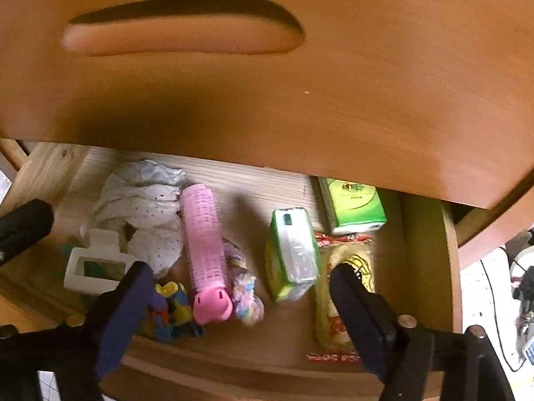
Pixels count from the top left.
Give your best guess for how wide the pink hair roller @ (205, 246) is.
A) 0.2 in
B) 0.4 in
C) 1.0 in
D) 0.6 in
C) 1.0 in

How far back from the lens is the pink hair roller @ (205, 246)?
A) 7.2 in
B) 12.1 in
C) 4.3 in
A) 7.2 in

